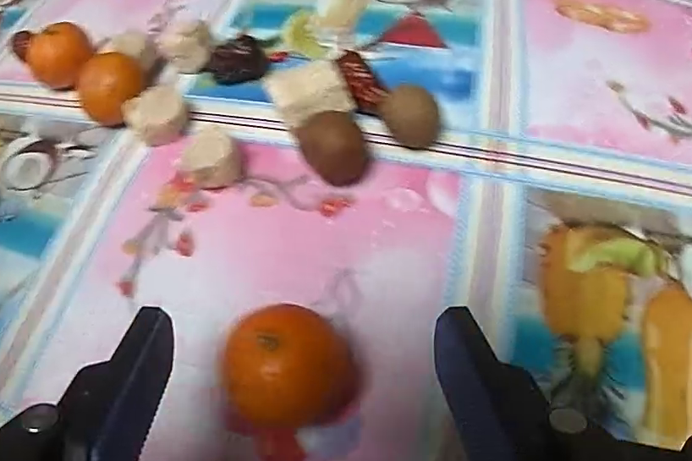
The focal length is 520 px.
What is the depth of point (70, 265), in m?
0.18
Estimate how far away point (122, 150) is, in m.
0.21
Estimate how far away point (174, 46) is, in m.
0.23
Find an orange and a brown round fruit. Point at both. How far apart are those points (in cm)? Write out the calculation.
Orange: pixel (286, 364), depth ≈ 11.9 cm
Brown round fruit: pixel (332, 146), depth ≈ 17.5 cm
Difference in the image plane ≈ 5.7 cm
Depth difference = 17.5 − 11.9 = 5.6 cm
Straight-line distance = √(difference in the image plane² + depth difference²) = √(5.7² + 5.6²) = 8.0 cm
